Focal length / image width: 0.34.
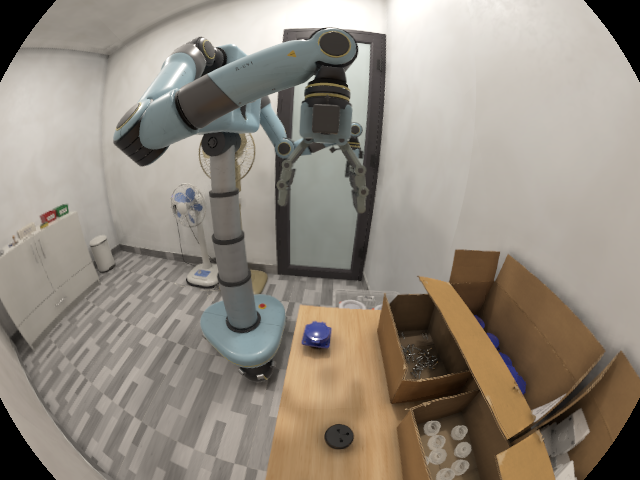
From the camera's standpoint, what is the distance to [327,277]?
6.213ft

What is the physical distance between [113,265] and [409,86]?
3123 mm

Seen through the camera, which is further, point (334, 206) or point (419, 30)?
point (334, 206)

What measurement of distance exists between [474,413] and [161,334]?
166.7 cm

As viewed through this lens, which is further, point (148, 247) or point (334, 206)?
point (148, 247)

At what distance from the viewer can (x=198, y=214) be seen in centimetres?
152.4

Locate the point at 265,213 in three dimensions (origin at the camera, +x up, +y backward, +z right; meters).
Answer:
(0.215, -1.694, -0.441)

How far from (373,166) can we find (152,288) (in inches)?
84.46

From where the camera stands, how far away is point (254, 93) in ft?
0.73

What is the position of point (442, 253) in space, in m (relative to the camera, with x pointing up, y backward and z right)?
(-0.050, -0.700, 0.449)

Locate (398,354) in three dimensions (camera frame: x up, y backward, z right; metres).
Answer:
(-0.193, -0.310, 0.132)

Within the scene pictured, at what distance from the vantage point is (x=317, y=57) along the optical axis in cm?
19.9

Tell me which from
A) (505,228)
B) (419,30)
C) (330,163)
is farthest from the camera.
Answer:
(330,163)

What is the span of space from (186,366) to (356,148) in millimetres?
1489

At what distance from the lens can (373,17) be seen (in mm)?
960

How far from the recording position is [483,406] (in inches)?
7.79

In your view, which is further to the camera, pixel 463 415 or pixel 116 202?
pixel 116 202

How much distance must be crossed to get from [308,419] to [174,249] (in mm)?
2253

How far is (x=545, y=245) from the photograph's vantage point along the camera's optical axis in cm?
27.0

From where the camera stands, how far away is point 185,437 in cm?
55.9

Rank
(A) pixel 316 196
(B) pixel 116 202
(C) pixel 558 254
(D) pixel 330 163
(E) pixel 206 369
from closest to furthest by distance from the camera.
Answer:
(C) pixel 558 254
(E) pixel 206 369
(D) pixel 330 163
(A) pixel 316 196
(B) pixel 116 202

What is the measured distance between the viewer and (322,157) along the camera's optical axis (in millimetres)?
1489

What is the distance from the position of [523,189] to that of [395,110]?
3.392 ft
